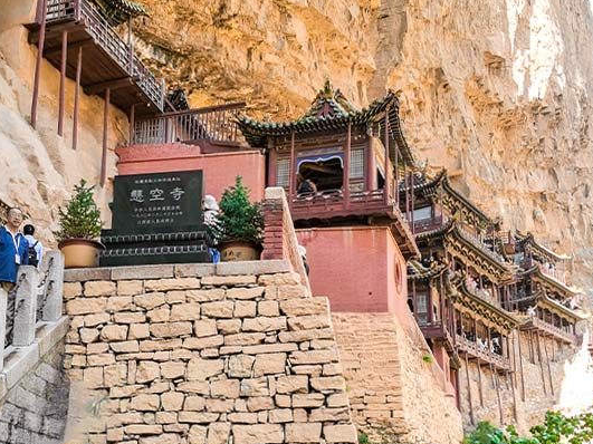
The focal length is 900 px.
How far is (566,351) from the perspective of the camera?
146 feet

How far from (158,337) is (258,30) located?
21154mm

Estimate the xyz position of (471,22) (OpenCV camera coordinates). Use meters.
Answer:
(7.88, -8.97, 40.30)

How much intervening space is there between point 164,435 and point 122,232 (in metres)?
2.36

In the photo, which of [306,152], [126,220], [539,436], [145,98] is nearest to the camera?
[126,220]

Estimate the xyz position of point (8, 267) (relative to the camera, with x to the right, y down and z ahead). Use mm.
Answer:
(-2807, 441, 8687)

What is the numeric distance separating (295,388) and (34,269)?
8.83 ft

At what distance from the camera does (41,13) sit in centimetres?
2074

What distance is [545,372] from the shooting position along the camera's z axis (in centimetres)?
4212

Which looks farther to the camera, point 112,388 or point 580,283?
point 580,283

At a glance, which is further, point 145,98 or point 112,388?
point 145,98

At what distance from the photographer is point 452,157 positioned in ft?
130

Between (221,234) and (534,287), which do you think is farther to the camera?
(534,287)

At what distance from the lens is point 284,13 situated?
29725 mm

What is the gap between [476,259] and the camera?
36555 millimetres

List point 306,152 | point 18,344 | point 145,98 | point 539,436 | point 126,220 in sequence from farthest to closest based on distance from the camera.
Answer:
1. point 145,98
2. point 306,152
3. point 539,436
4. point 126,220
5. point 18,344

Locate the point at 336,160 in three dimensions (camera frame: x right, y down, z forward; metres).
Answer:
(0.90, -1.40, 20.17)

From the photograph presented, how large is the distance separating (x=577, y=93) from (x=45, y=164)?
36210 millimetres

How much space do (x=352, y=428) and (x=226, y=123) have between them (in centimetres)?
1986

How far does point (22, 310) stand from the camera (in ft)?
26.3

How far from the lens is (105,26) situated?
2236cm

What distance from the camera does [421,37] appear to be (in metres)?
36.6

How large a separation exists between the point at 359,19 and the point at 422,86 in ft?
17.1
